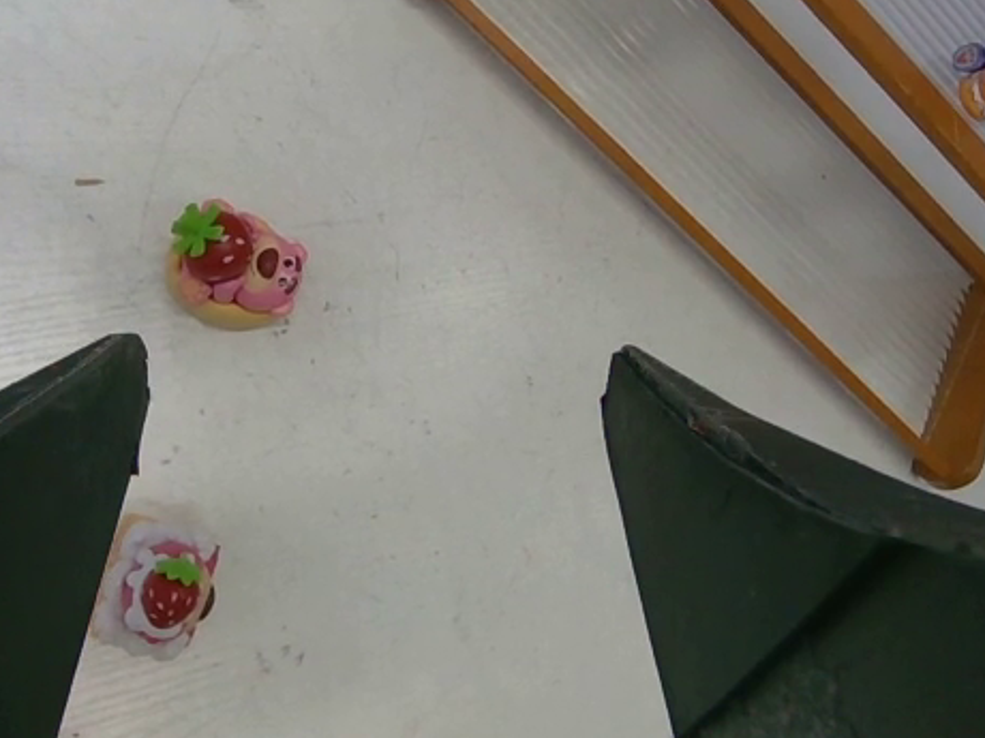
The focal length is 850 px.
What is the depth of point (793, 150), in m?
0.593
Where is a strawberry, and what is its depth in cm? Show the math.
Location: (170, 595)
Endpoints: (165, 627), (174, 559)
Apparent span = √((174 - 165)² + (627 - 559)²) = 69 px
Real span ≈ 2.4 cm
Distance = focal length × real span / apparent span = 850 × 2.4 / 69 = 29.6 cm
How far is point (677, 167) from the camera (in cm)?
54.2
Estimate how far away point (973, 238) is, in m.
0.659
